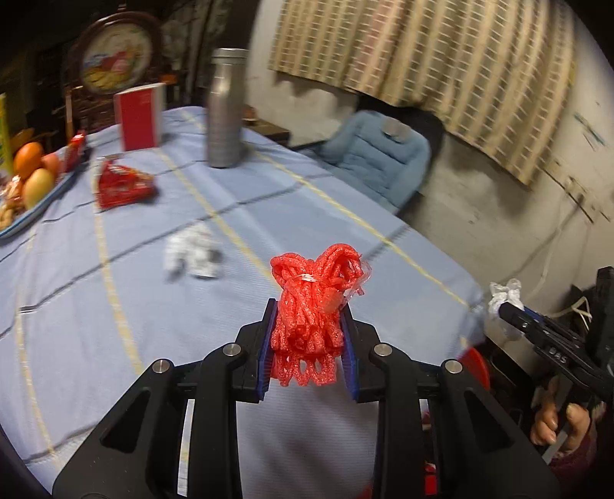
Question: Compute the norm of the vector from the surface at (x=284, y=61) to the steel bottle at pixel (x=225, y=111). I need it in inches. Leave out the unit.
Answer: 44.5

Question: Where in the image do you see a crumpled white wrapper, and how far from the camera (in inches)?
Answer: (x=192, y=251), 8.3 inches

Question: Who's farther from the camera here, the surface at (x=209, y=260) or the surface at (x=258, y=168)?
Answer: surface at (x=258, y=168)

Question: Report the depth value at the red snack packet. I need it in inches. Leave out the unit.
Answer: 9.9

Question: farther from camera: the surface at (x=320, y=219) or the surface at (x=288, y=313)?
Answer: surface at (x=320, y=219)

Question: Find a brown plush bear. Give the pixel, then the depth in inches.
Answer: not in view

Question: Kindly provide the distance between the blue tablecloth at pixel (x=115, y=307) and the surface at (x=246, y=251). I need it in inches. Leave out the unit.
Answer: 6.2

